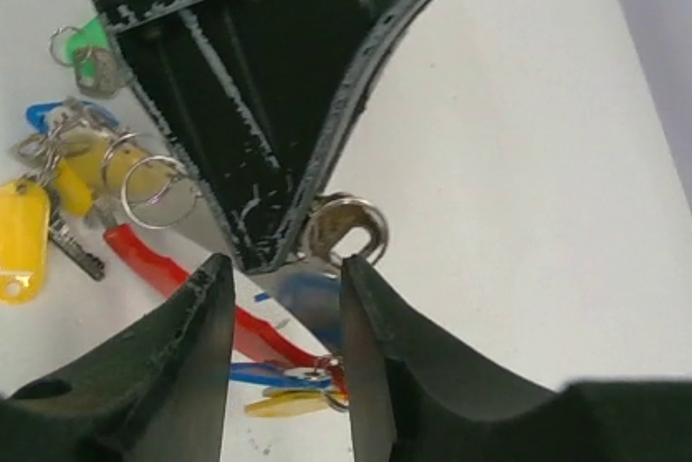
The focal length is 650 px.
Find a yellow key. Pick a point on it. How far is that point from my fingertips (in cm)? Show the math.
Where the fingertips would meet: at (287, 268), depth ≈ 14.9 cm
Yellow key: at (17, 227), depth ≈ 24.7 cm
Ahead = object depth - fingertip depth = 24.7 - 14.9 = 9.8 cm
Right of the fingertips ≈ -10.5 cm
Down from the fingertips ≈ -0.4 cm
Straight-line distance = sqrt(ahead^2 + right^2 + down^2) = sqrt(9.8^2 + (-10.5)^2 + (-0.4)^2) = 14.4 cm
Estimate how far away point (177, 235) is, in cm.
29.5
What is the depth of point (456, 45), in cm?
46.2
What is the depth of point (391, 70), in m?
0.414
